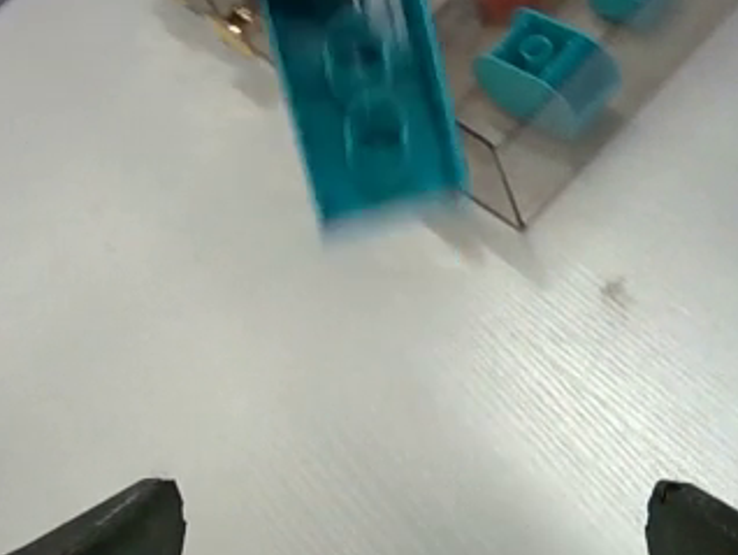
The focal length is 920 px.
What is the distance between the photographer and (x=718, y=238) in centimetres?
39.0

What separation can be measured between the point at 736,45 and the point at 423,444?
0.791ft

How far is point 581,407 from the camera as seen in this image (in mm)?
372

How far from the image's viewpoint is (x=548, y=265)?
411 millimetres

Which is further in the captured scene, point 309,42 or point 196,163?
point 196,163

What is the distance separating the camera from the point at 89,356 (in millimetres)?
477

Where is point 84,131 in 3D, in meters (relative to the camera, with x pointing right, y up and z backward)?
(-0.170, 0.086, -0.568)

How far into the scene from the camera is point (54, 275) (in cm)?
51.5

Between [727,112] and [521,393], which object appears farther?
[727,112]

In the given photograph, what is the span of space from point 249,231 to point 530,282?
0.507 ft

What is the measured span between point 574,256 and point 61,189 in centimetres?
30.7

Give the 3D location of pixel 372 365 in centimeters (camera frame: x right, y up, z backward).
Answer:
(0.2, -4.1, -41.6)

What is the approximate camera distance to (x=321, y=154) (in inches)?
7.54

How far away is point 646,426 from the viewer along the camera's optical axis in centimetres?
35.8

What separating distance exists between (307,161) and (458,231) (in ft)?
0.828

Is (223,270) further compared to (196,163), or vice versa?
(196,163)

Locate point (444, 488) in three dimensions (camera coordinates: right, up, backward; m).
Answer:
(0.032, -0.088, -0.374)

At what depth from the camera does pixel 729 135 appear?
16.27 inches

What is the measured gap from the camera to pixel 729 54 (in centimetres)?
43.5

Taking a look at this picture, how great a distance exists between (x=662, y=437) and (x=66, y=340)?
30.9cm

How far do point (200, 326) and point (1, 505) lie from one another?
132mm

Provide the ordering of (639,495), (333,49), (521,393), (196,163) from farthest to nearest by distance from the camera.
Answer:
(196,163), (521,393), (639,495), (333,49)

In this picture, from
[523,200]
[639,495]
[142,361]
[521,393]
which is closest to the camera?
[639,495]
